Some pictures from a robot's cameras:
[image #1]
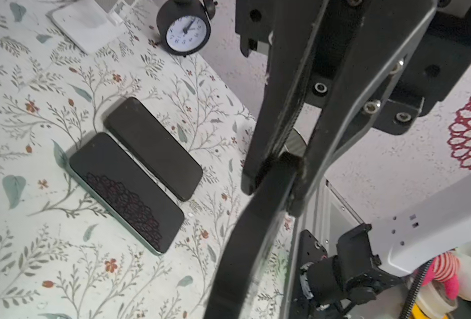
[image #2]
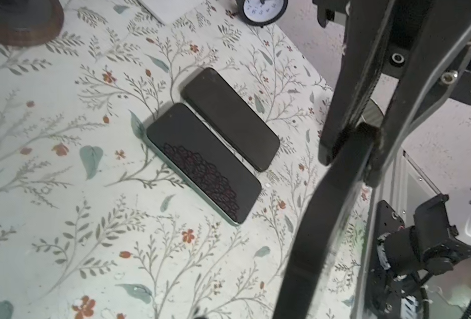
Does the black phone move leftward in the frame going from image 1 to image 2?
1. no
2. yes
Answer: 1
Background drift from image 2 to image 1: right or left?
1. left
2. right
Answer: 1
